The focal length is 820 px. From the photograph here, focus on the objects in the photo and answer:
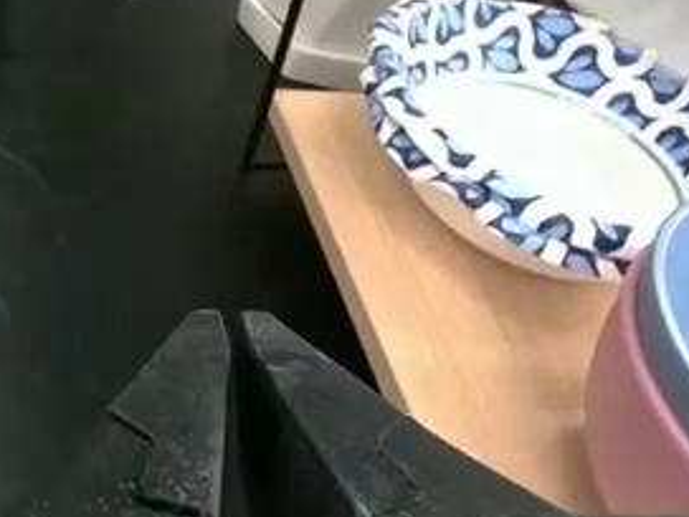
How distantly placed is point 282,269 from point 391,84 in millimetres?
101

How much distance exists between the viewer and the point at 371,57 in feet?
1.169

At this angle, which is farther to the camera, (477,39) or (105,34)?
(105,34)

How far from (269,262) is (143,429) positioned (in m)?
0.315

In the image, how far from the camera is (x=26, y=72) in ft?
1.412

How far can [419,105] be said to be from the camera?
1.102ft

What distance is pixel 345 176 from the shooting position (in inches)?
14.89

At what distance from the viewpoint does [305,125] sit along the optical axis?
15.57 inches

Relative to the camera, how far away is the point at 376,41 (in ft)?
1.188

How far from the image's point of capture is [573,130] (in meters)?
0.433

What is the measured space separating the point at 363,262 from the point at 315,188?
0.044 metres

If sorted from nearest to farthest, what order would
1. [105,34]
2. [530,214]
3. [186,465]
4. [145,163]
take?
[186,465] < [530,214] < [145,163] < [105,34]

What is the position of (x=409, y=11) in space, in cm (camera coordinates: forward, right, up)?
(39.2, 2.8, 11.5)

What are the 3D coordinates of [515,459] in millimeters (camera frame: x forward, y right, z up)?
(297, 55, -67)

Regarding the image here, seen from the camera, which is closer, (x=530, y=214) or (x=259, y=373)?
(x=259, y=373)

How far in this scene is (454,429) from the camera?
298 mm

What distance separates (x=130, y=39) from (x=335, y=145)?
0.580ft

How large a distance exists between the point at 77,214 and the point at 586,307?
0.729ft

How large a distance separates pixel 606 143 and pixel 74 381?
0.279 meters

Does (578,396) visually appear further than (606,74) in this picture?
No

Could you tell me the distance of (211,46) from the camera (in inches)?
19.92

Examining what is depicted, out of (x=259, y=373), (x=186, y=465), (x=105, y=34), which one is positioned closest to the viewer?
(x=186, y=465)

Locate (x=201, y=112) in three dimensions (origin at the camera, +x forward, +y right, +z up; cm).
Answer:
(45.5, -8.0, 8.2)
